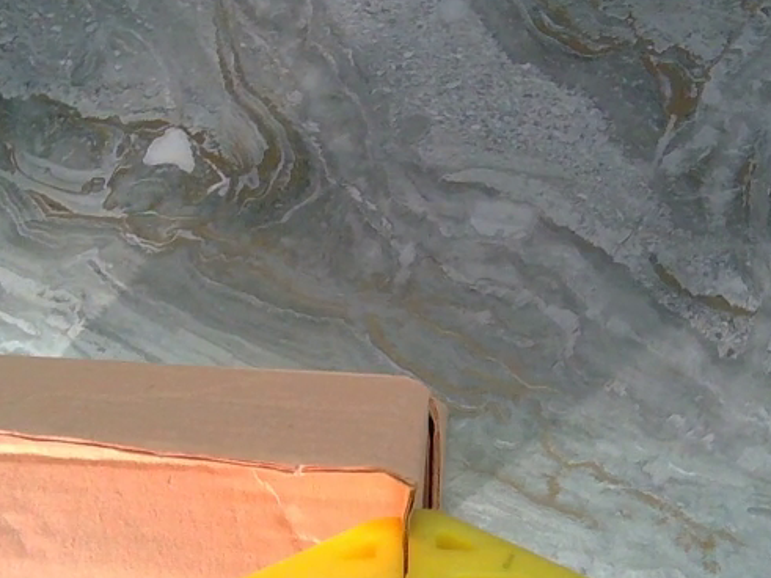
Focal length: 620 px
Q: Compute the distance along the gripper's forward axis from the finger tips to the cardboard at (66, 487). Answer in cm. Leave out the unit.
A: 0.9
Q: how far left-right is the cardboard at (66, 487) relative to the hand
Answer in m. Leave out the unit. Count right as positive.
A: -0.055
